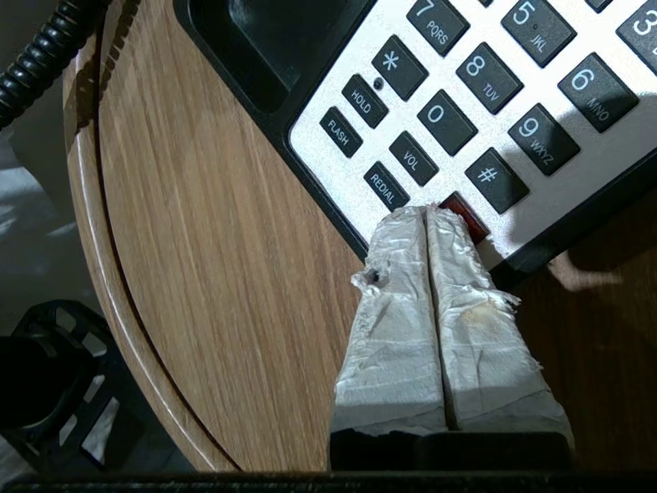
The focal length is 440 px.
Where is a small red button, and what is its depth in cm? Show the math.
Location: (454, 203)
Edges: (447, 198), (482, 239)
Size in pixels = √((482 − 447)² + (239 − 198)²) = 54 px
Physical size ≈ 1.4 cm
Distance = focal length × physical size / size in pixels = 440 × 1.4 / 54 = 11.4 cm
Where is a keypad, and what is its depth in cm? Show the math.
Location: (484, 74)
Edges: (468, 56), (508, 100)
Size in pixels = √((508 − 468)² + (100 − 56)²) = 59 px
Physical size ≈ 1.4 cm
Distance = focal length × physical size / size in pixels = 440 × 1.4 / 59 = 10.4 cm
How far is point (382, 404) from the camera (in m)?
0.069
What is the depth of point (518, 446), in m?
0.062
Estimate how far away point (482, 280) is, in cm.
9.3
